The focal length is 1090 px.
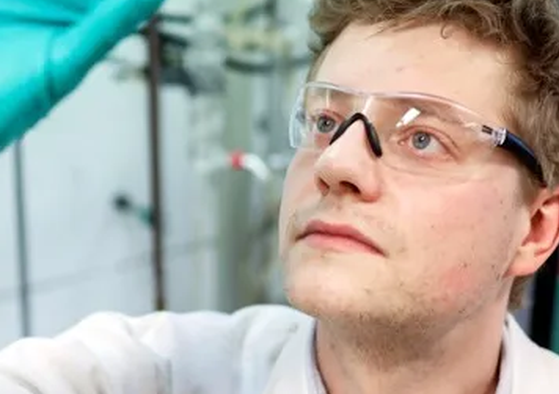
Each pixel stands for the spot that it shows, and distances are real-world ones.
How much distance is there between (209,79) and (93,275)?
0.67m

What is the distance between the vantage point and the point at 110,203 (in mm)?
3174

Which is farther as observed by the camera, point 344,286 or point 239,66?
point 239,66

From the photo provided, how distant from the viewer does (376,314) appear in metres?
1.19

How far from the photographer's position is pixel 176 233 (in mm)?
3384

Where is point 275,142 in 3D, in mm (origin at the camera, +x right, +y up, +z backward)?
(-13, 167, -3343)

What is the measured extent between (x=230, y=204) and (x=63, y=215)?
590 mm

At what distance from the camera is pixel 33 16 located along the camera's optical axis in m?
1.06

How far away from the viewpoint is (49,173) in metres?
3.01

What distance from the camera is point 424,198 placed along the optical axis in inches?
48.9

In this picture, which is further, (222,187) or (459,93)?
(222,187)

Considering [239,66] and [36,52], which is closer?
[36,52]

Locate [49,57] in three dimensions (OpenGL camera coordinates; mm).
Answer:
(-212, 129, -1004)

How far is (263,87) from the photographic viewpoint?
3.30m

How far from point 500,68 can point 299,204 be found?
30 cm

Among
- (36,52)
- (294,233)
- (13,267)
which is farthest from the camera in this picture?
(13,267)

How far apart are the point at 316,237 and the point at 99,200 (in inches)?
79.4

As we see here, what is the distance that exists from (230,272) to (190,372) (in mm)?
2106

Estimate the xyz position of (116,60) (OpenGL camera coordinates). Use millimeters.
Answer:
(-452, 379, -3029)

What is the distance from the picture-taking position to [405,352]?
129 centimetres

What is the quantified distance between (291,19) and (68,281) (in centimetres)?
99

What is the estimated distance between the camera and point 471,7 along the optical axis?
52.0 inches

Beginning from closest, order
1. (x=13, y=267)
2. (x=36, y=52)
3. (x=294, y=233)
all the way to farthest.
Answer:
1. (x=36, y=52)
2. (x=294, y=233)
3. (x=13, y=267)
